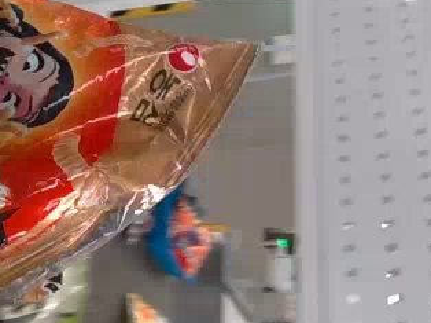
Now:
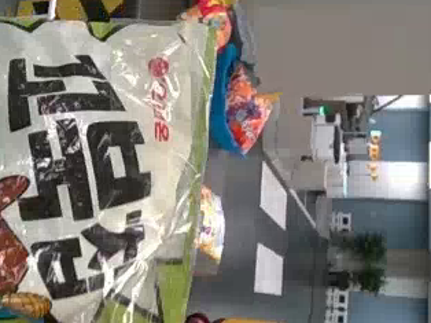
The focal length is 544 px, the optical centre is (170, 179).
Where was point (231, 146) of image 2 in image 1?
[175, 271]
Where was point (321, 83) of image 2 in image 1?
[262, 215]
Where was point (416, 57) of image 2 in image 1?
hidden
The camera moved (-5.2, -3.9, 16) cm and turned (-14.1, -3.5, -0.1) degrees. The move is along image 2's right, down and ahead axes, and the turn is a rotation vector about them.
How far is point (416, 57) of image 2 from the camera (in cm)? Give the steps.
Match in image 1: hidden, so can't triangulate
Estimated depth ≈ 178.7 cm
